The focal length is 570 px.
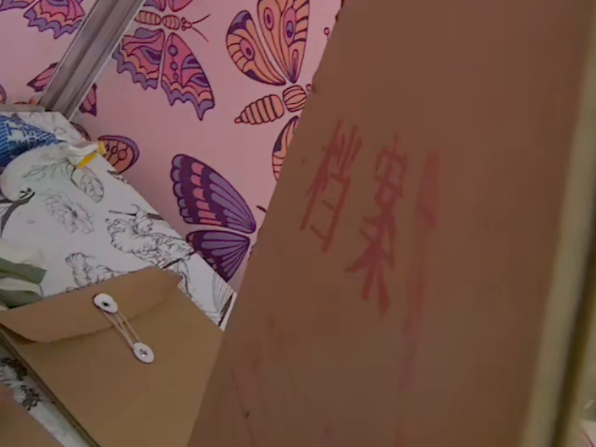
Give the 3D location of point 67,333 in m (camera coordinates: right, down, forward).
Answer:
(-0.205, 0.097, 0.566)

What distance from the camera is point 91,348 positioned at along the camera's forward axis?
1.891 feet

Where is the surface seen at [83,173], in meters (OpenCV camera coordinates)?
(-0.267, -0.057, 0.807)

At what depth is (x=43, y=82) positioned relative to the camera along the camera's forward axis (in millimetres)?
877

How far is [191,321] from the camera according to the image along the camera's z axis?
70.5cm

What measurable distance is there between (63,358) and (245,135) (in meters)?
0.40

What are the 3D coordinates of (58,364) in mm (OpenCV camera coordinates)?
(-203, 118, 539)

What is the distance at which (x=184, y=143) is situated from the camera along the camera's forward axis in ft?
2.87

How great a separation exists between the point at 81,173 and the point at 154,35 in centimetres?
21.0

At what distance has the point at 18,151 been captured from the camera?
737 millimetres

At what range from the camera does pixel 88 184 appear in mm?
793

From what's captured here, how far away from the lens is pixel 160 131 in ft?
2.90

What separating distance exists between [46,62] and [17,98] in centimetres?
6.1

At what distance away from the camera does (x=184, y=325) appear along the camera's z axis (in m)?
0.69

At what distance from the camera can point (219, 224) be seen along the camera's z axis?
87.5cm
